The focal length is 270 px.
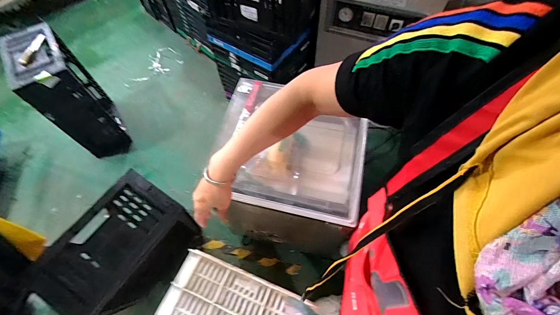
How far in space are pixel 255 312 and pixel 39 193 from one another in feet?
4.796

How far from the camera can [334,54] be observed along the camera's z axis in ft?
4.445

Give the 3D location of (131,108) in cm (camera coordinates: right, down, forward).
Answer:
(-92.1, -30.7, 166.3)

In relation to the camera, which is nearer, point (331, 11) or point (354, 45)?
point (331, 11)

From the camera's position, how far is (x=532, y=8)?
0.171m

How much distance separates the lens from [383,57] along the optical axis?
26.4cm

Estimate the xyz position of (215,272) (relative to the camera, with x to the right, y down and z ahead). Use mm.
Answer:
(-177, 316, 740)

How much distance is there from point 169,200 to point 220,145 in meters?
0.244

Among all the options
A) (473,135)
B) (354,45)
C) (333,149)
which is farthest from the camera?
(354,45)

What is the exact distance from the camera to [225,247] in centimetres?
129.2

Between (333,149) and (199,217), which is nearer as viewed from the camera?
(199,217)

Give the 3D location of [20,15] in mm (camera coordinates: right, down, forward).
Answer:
(-1951, -1067, 1999)

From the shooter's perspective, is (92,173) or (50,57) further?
(92,173)

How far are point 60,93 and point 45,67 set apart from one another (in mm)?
121

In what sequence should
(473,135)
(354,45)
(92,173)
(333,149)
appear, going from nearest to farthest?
(473,135) → (333,149) → (354,45) → (92,173)

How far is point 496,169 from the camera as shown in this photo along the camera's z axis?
0.597 feet

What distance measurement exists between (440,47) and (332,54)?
4.059 ft

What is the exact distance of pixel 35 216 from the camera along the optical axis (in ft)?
4.603

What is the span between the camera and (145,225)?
0.819 meters

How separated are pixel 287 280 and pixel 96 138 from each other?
1202 mm

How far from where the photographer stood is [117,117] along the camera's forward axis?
1.627 meters

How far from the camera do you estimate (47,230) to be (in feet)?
4.496

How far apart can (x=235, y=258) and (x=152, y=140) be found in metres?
0.812
